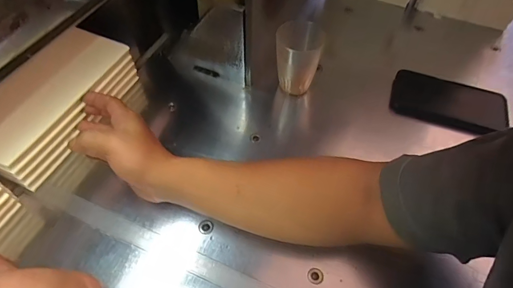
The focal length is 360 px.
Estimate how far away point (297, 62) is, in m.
0.482
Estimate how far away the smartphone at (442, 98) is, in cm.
53.8
